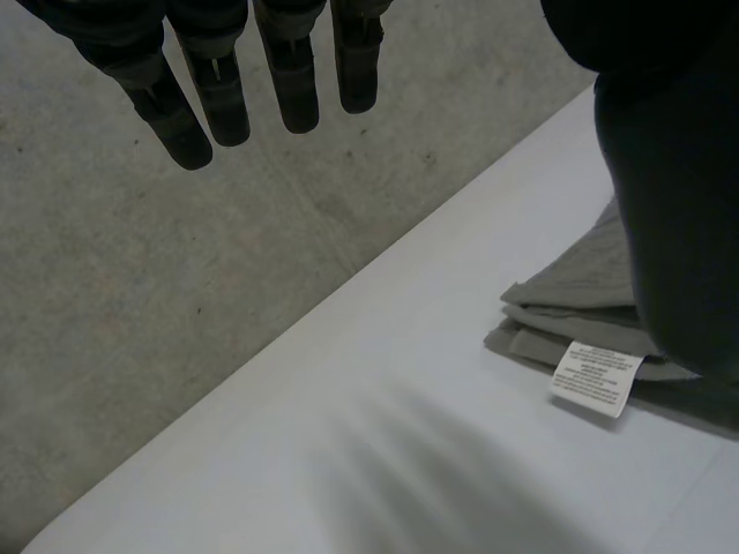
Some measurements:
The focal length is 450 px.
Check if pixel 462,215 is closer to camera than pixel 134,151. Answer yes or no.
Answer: no
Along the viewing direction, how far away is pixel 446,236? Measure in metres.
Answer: 0.616
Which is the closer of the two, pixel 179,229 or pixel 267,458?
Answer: pixel 267,458
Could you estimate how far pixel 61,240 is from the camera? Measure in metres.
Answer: 0.544
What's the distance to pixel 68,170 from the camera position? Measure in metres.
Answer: 0.540
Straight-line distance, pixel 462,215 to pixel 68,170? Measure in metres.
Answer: 0.509
